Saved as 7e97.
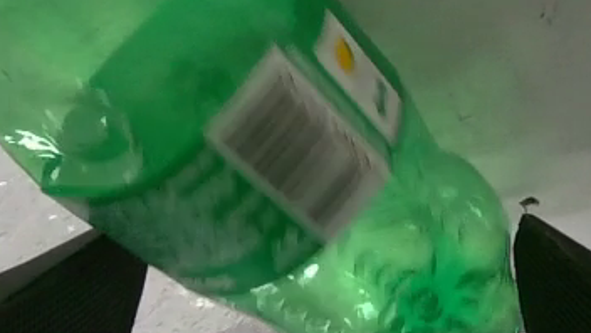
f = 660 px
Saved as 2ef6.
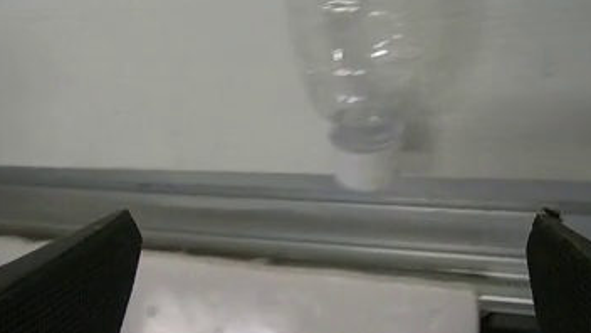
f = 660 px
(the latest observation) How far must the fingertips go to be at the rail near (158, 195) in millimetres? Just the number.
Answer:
264
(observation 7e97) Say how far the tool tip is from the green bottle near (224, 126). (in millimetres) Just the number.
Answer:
61
